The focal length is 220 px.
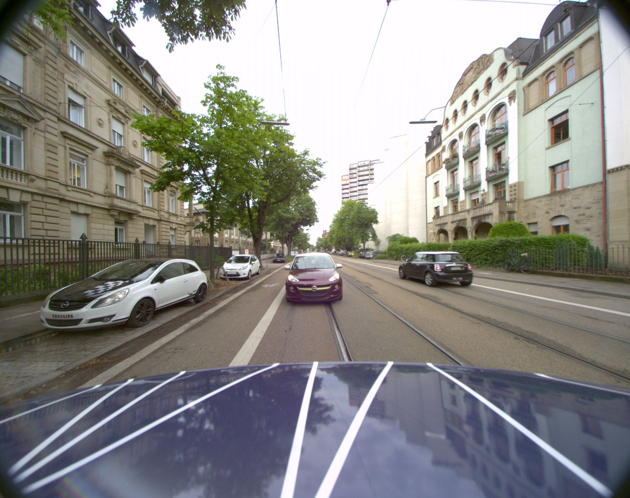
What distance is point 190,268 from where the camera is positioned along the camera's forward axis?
7.04 meters

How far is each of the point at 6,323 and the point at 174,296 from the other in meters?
3.59

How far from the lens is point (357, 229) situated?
4653 cm

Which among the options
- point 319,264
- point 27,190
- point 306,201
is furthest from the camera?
point 306,201

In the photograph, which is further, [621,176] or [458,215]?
[458,215]

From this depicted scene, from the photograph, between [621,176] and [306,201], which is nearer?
[621,176]

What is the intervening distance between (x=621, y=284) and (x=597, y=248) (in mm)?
4765

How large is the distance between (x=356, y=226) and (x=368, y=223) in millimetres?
3526

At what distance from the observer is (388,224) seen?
53.1m

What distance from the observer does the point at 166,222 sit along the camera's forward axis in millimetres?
22084

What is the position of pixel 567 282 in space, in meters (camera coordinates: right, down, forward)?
(10.62, 1.30, 9.34)

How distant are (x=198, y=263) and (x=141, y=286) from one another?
42.9ft

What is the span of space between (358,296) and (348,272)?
26.8 ft

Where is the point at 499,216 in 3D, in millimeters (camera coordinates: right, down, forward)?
(14997, -2828, 18064)

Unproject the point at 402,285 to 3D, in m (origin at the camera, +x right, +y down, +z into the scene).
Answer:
(3.81, 1.51, 9.79)

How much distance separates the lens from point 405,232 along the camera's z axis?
46.4 m

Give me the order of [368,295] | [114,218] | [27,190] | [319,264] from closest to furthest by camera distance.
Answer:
[368,295] → [319,264] → [27,190] → [114,218]

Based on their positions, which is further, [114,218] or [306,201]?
[306,201]

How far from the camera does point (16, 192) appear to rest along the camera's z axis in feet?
35.3

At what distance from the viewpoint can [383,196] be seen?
60619 millimetres

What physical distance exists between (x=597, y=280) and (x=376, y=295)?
926 centimetres

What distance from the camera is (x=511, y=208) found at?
59.7 feet

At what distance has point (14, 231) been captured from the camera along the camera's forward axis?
11130mm
